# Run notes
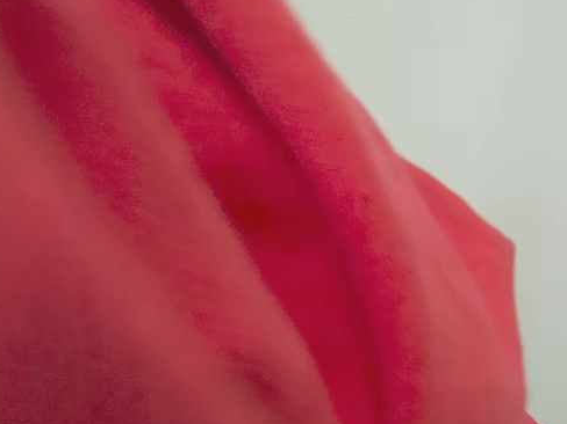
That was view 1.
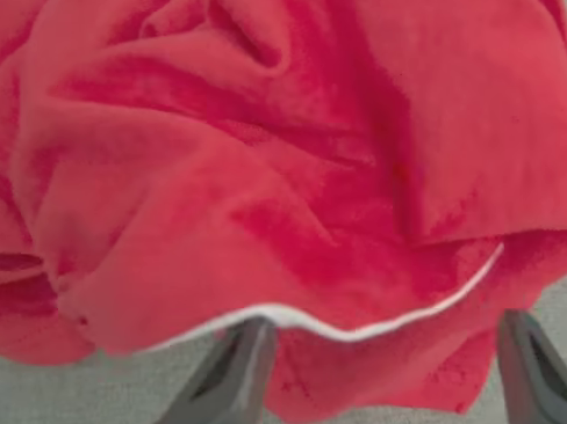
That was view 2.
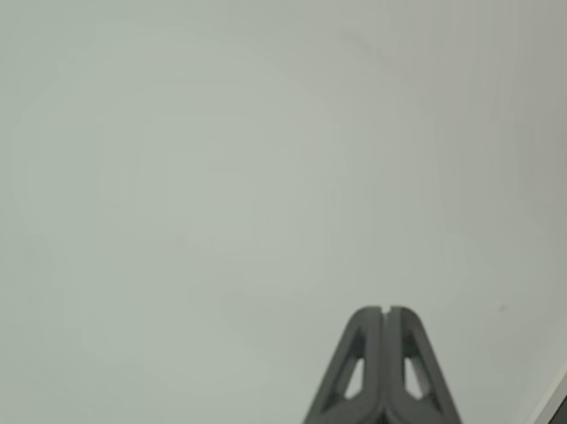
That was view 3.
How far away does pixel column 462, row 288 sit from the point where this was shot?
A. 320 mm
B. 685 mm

B

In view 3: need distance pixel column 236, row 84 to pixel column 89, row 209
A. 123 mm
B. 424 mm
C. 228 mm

C

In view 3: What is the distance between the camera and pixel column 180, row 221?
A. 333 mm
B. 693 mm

B

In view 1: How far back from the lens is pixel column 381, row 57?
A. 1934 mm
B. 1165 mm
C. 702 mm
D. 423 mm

C

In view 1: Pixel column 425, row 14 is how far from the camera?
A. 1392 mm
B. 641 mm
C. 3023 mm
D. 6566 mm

B

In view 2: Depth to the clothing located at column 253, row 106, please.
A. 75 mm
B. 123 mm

B

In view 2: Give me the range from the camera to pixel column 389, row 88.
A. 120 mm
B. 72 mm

A

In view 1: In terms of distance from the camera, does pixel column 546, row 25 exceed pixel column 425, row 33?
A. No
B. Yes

A

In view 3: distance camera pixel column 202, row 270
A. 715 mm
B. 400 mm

A

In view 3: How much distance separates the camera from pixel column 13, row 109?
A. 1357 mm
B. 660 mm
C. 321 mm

B

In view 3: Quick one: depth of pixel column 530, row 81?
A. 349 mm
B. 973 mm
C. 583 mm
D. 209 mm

C

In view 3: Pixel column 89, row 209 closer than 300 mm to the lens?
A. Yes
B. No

B

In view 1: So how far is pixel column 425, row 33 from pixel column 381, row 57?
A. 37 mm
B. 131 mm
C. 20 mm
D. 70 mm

D

